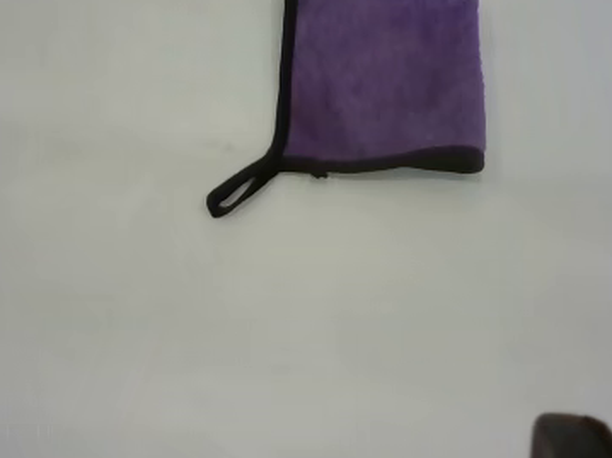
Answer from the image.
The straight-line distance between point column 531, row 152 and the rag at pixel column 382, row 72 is 9.1 cm.
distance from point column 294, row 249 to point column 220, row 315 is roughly 5.2 cm
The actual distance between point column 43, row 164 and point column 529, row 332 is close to 26.4 cm.
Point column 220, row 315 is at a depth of 51.0 cm.
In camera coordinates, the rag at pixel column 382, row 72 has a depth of 56.6 cm.
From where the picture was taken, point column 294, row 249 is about 52.9 cm away.
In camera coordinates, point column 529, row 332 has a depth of 51.4 cm.
